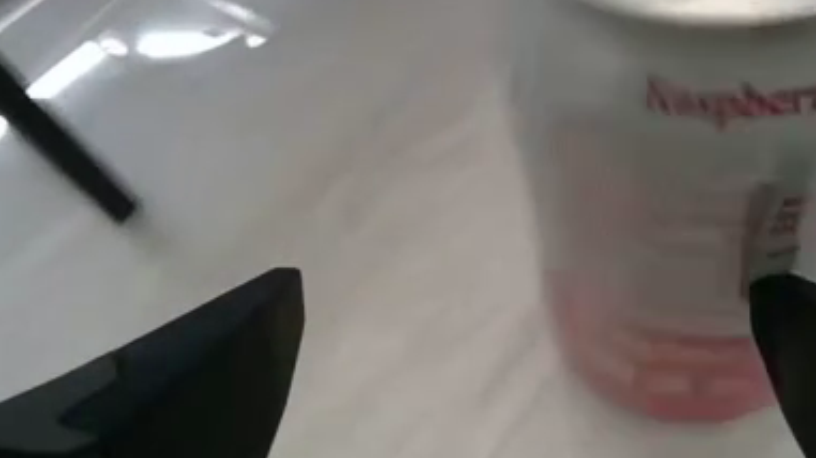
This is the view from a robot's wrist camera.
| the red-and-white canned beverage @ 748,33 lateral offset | 29 mm to the right |
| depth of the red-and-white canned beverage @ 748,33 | 89 mm |
